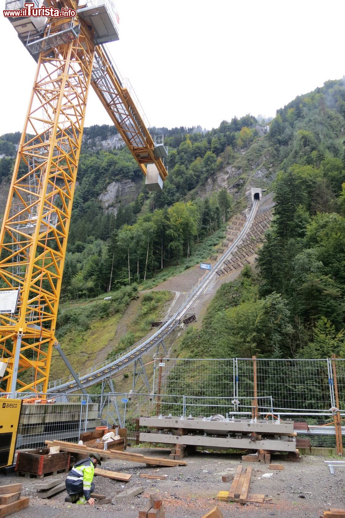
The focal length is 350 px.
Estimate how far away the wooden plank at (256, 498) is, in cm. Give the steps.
Edge pixels: (247, 498), (264, 499)
Real span ≈ 26.6 cm
Span in pixels = sqrt((264 - 247)^2 + (499 - 498)^2) = 17 px
Depth = focal length * real span / span in pixels = 350 * 26.6 / 17 = 547.6 cm
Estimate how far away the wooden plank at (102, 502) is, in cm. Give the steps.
Edge pixels: (95, 502), (111, 500)
Real span ≈ 25.7 cm
Span in pixels = sqrt((111 - 95)^2 + (502 - 500)^2) = 16 px
Depth = focal length * real span / span in pixels = 350 * 25.7 / 16 = 562.2 cm
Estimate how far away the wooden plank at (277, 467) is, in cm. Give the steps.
Edge pixels: (268, 466), (283, 467)
Real span ≈ 33.2 cm
Span in pixels = sqrt((283 - 268)^2 + (467 - 466)^2) = 15 px
Depth = focal length * real span / span in pixels = 350 * 33.2 / 15 = 774.7 cm
